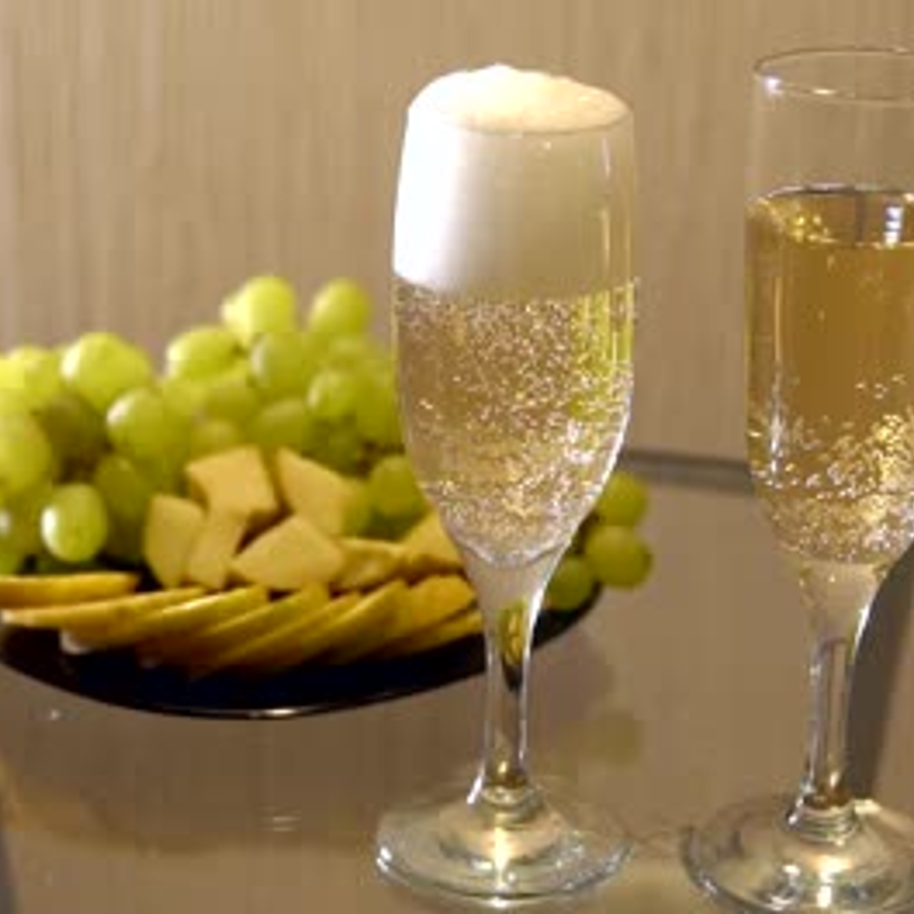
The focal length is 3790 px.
Out of the champagne flute at 510,427 and the glass base at 500,846, which has the greater longest dimension? Answer in JSON. Answer: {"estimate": "champagne flute"}
Length of the glass stem at 832,690 (longest side) in centimetres? Answer in JSON. Answer: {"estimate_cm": 7.2}
Does the width of the champagne flute at 510,427 exceed 8 cm? Answer in JSON. Answer: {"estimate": false}
